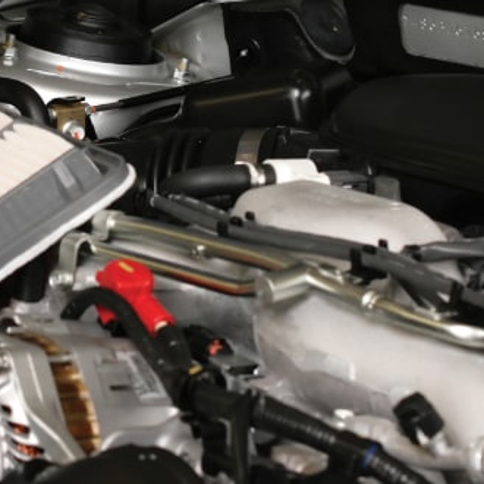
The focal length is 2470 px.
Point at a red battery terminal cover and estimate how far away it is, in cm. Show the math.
Location: (134, 292)
Edges: (107, 264), (165, 326)
Apparent size = √((165 − 107)² + (326 − 264)²) = 85 px
Actual size ≈ 4.7 cm
Distance from the camera = focal length × actual size ÷ apparent size = 2470 × 4.7 ÷ 85 = 136.6 cm
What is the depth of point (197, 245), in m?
1.411
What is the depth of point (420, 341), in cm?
132.4
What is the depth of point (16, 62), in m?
1.876
